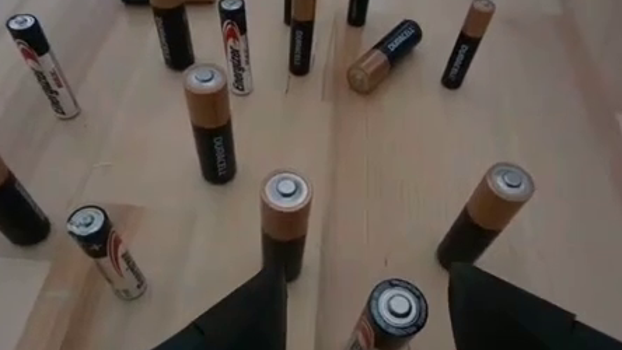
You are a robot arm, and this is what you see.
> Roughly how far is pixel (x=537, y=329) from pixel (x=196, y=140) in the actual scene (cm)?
Roughly 12.8 cm.
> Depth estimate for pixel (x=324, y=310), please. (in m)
Pixel (x=324, y=310) sits about 0.153 m away.
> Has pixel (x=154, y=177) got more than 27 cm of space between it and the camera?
No
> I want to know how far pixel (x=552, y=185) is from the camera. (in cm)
Around 19.3 cm.
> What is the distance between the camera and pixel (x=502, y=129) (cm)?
Approximately 21.1 cm.
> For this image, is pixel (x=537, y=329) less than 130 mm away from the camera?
Yes
